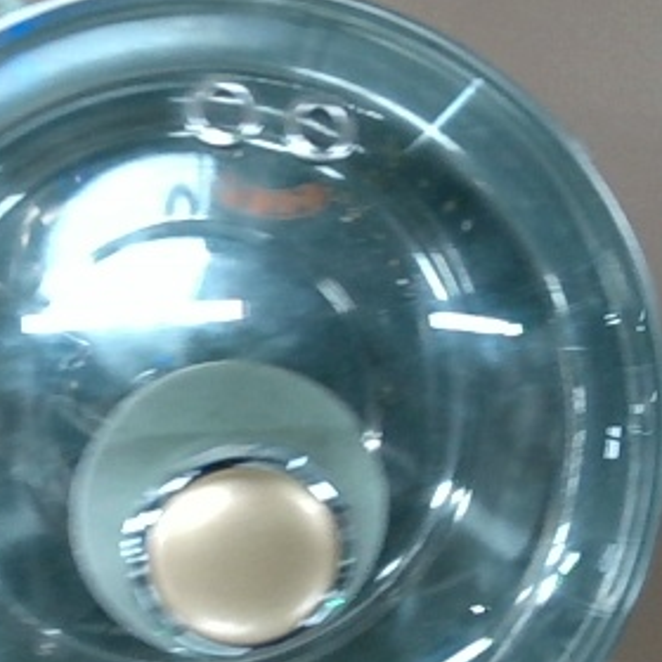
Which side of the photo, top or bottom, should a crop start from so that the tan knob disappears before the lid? bottom
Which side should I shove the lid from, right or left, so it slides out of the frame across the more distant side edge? left
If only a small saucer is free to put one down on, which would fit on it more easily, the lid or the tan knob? the tan knob
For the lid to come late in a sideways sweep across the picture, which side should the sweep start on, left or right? right
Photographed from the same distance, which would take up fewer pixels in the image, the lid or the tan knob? the tan knob
